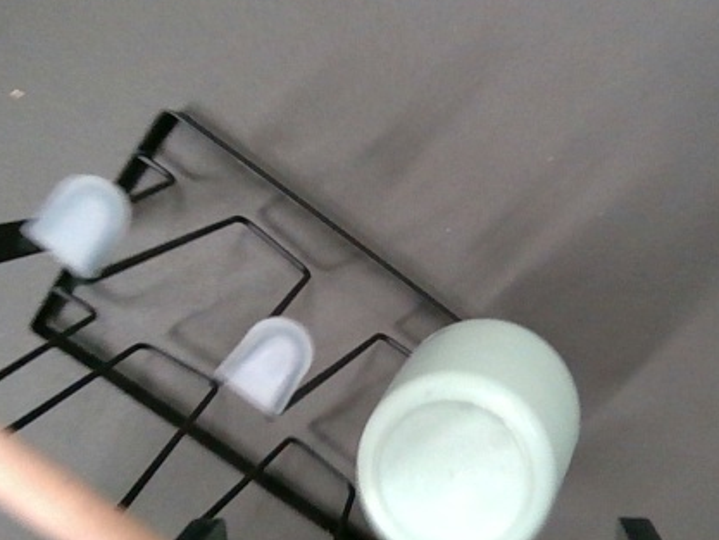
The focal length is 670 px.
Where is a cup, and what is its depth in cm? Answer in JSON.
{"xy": [469, 439], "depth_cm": 18.7}
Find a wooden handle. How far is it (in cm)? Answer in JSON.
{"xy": [47, 499], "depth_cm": 15.8}
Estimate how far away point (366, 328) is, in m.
0.332
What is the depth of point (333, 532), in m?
0.350
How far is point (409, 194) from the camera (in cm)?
32.0
